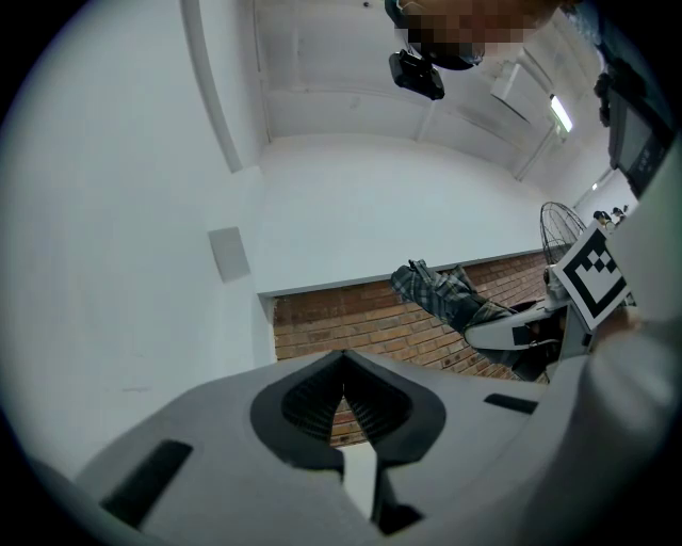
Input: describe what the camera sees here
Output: A fisheye view from a gripper with dark jaws, looking up past another gripper holding a plaid fabric item, with white walls, brickwork, a fan and a partly visible person wearing head gear.
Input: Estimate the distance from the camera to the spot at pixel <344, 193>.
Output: roughly 1.00 m
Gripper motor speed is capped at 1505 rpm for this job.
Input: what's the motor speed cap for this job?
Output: 1505 rpm
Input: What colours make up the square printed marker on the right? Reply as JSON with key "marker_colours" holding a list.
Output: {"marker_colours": ["black", "white"]}
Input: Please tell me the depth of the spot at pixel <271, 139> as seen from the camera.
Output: roughly 1.31 m
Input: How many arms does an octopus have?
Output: An octopus has eight arms.
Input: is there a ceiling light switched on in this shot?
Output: Yes, it's on.
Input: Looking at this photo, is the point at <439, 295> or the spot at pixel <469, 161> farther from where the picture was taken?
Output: the spot at pixel <469, 161>
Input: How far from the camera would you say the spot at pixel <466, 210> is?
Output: roughly 1.07 m
